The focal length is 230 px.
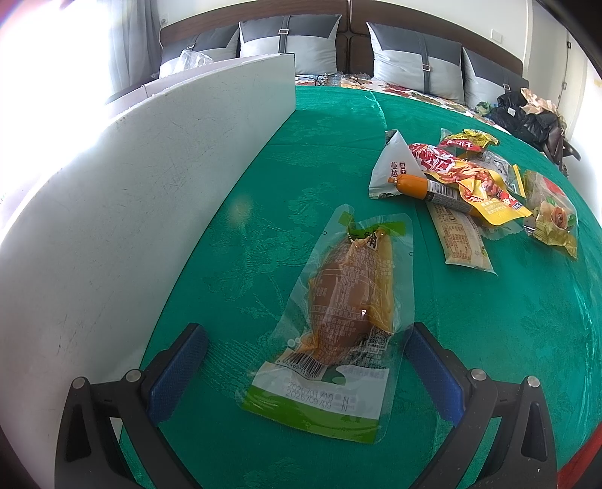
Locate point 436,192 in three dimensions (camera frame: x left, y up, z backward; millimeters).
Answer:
(-97, 49, -145)

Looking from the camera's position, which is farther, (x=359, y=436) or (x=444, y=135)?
(x=444, y=135)

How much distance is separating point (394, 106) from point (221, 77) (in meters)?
0.38

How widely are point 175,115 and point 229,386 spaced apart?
0.470 feet

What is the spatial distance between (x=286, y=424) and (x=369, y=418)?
38mm

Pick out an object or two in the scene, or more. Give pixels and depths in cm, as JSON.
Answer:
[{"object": "white board", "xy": [132, 196], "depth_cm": 8.3}, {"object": "green damask cloth", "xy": [339, 158], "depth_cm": 21.6}]

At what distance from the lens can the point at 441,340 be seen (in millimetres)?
106

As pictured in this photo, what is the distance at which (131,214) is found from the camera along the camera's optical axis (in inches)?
3.34

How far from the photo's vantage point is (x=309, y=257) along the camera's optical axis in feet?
0.47

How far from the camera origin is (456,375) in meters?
0.06

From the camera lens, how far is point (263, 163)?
0.695ft

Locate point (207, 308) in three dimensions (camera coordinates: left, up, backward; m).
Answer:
(0.054, -0.028, -0.121)

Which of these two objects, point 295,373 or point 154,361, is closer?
point 154,361

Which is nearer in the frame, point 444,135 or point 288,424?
point 288,424

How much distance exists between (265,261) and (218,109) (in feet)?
0.37

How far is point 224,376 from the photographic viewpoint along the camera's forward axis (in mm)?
99

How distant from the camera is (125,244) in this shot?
0.08 meters

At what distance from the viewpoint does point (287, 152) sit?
223 millimetres
